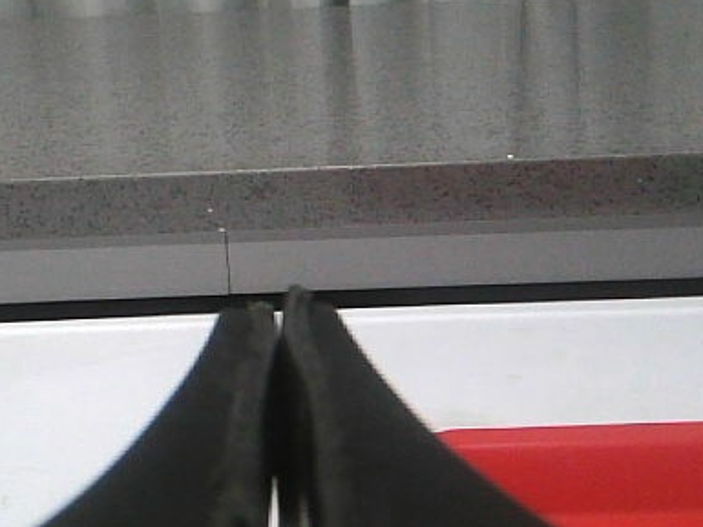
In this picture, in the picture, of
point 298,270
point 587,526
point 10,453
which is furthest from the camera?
point 298,270

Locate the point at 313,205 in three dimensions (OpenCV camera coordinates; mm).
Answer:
(-24, -36, 552)

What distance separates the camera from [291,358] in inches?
4.20

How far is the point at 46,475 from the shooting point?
0.441 metres

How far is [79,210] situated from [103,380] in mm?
108

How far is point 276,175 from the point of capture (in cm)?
54.2

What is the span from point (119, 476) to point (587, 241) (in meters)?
0.535

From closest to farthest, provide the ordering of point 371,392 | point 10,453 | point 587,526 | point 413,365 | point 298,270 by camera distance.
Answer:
point 371,392 → point 587,526 → point 10,453 → point 413,365 → point 298,270

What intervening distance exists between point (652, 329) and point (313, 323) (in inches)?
18.98

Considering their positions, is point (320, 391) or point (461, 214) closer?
point (320, 391)

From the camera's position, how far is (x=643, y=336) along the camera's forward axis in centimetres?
55.3

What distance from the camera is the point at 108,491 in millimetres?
76

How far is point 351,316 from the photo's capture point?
0.579m

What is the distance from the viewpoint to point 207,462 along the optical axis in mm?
81

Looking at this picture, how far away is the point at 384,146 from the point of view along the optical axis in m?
0.578

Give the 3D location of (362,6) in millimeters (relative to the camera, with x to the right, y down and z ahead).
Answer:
(15, -325, 1112)

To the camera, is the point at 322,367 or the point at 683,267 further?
the point at 683,267

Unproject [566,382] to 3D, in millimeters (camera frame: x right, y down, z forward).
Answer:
(116, 63, 511)

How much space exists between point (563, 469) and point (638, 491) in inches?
1.28

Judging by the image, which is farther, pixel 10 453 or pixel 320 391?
pixel 10 453

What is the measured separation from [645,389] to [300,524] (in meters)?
0.442

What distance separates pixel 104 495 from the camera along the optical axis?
0.076 meters

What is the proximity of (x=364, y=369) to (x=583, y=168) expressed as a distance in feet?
1.552
